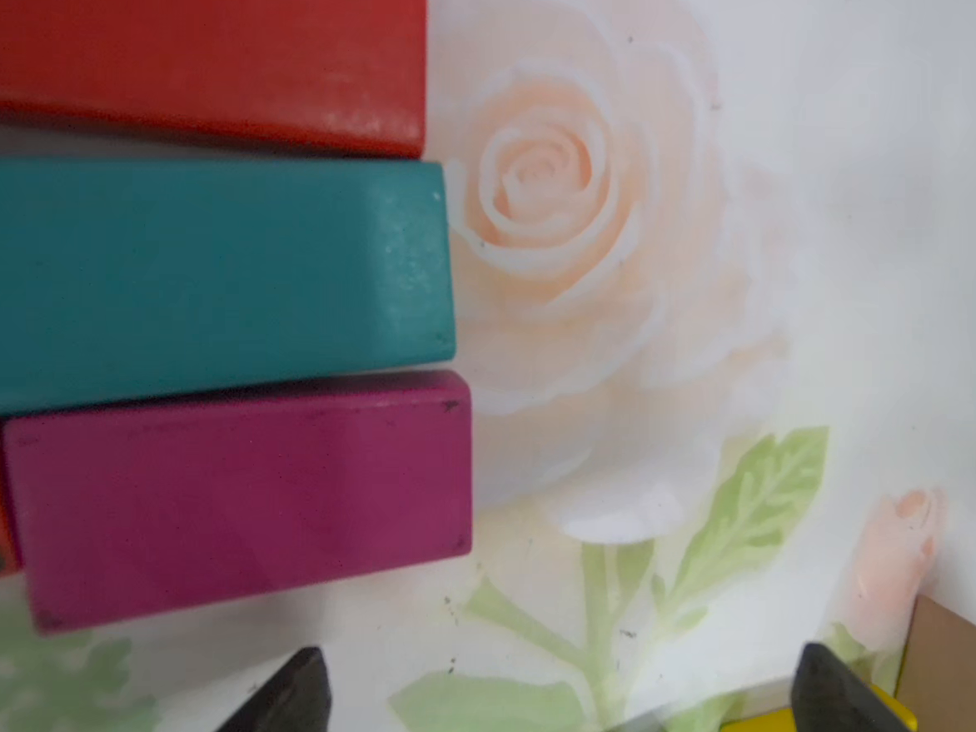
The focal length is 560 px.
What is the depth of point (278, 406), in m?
0.084
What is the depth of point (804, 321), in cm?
14.0
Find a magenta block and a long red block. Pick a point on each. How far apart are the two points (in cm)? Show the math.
Magenta block: pixel (182, 503), depth ≈ 8.0 cm
Long red block: pixel (193, 7), depth ≈ 7.3 cm
Gap across the image ≈ 6.3 cm
Depth gap = 8.0 − 7.3 = 0.7 cm
Total distance = √(gap across the image² + depth gap²) = √(6.3² + 0.7²) = 6.3 cm
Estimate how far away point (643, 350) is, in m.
0.122
